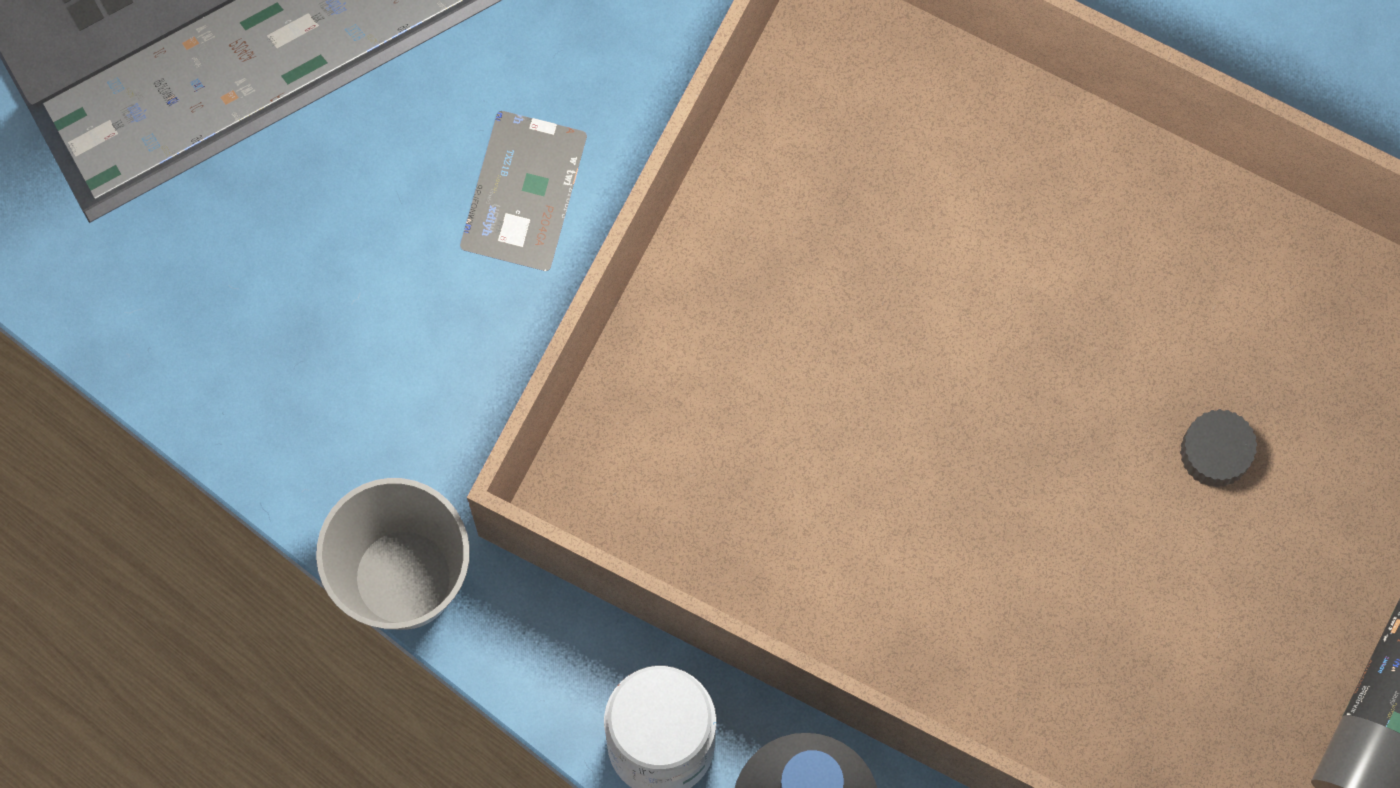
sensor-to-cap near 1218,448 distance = 2.27 m
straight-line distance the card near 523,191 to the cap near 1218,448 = 0.42 m
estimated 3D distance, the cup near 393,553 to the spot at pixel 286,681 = 0.96 m
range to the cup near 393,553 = 2.28 m
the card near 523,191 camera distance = 2.32 m
